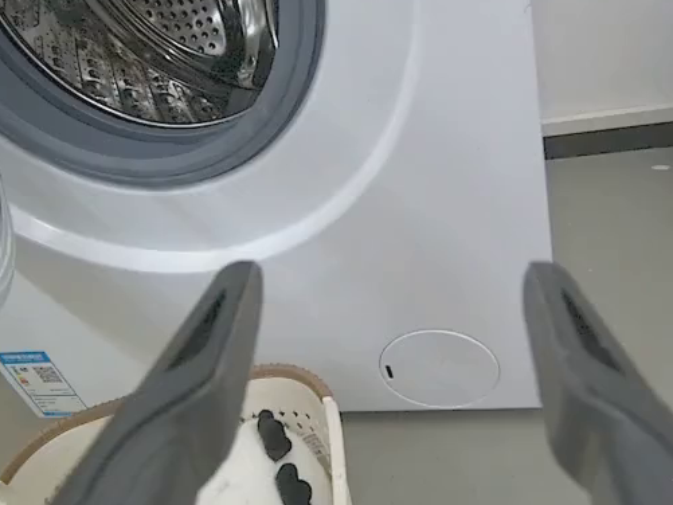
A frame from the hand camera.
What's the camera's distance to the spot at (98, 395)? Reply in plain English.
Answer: Its depth is about 75.6 cm.
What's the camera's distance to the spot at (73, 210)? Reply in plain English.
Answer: Its depth is about 61.3 cm.
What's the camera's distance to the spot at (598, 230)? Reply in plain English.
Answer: Its depth is about 87.4 cm.
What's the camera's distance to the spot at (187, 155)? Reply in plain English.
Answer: Its depth is about 55.2 cm.
